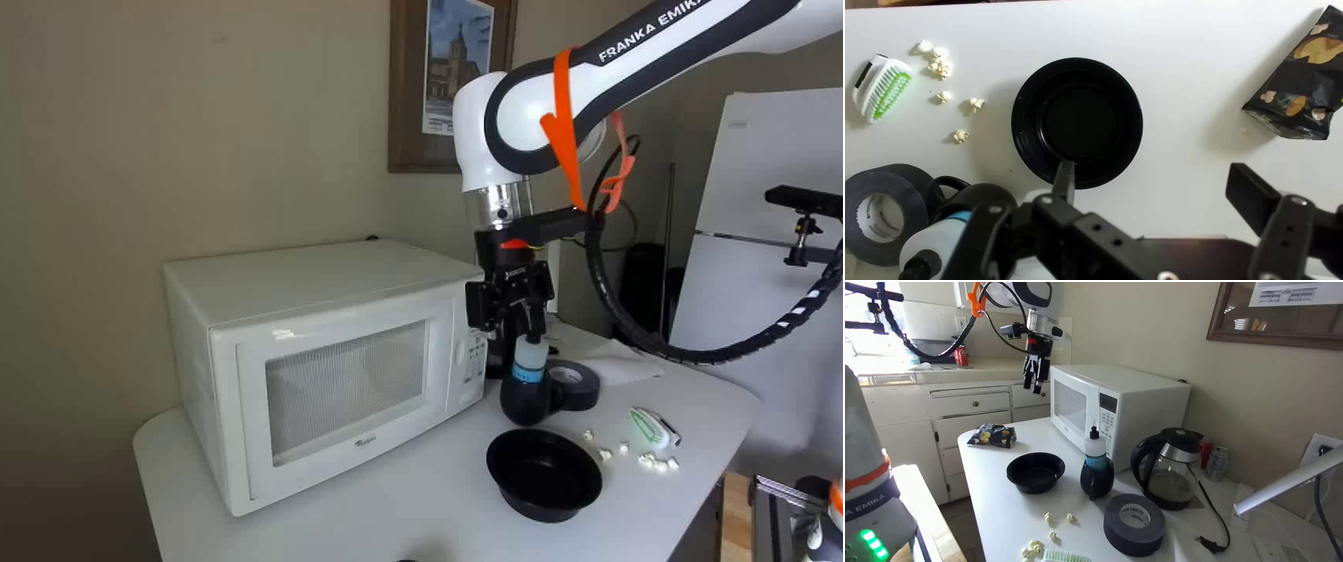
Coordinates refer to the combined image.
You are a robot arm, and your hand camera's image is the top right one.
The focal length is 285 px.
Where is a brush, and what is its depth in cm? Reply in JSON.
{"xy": [884, 89], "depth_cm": 42.5}
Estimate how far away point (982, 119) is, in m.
0.46
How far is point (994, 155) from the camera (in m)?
0.46
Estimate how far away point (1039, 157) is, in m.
0.42
